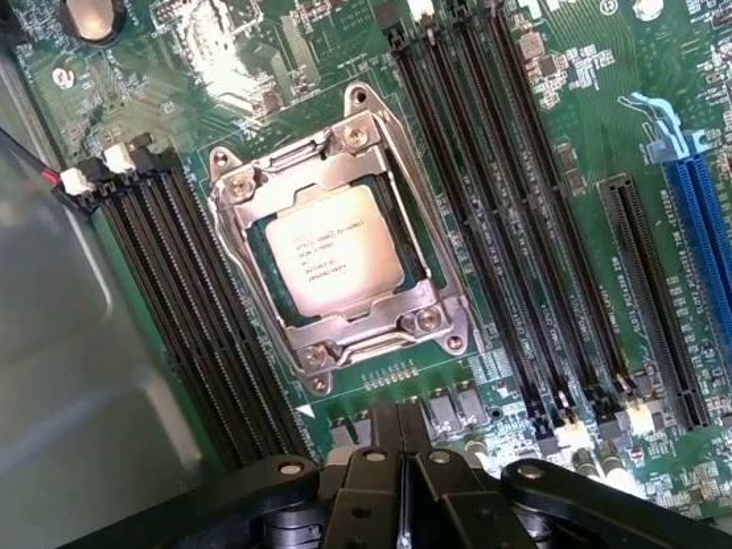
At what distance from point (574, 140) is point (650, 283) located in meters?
0.054

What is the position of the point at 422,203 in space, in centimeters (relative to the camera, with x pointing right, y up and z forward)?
(2.0, 2.5, 18.4)

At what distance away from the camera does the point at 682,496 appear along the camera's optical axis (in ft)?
0.639

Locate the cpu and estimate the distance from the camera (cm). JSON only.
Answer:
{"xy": [329, 258], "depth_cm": 18.8}

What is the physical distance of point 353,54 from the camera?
0.179 meters

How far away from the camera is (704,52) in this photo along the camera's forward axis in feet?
0.533

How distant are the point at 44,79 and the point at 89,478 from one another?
15.2 centimetres

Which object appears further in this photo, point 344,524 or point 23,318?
point 23,318

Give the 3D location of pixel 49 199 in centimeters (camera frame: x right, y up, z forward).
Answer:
(-12.2, 2.9, 19.6)

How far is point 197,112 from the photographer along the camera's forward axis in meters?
0.193

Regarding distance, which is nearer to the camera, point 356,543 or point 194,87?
point 356,543

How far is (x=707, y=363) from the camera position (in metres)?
0.183

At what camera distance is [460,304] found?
0.625 feet

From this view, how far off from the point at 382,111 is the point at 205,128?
0.067 m

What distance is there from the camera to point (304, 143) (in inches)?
7.25

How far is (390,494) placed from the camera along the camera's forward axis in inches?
3.64

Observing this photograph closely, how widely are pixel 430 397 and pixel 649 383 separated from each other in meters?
0.078

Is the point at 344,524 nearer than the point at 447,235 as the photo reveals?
Yes
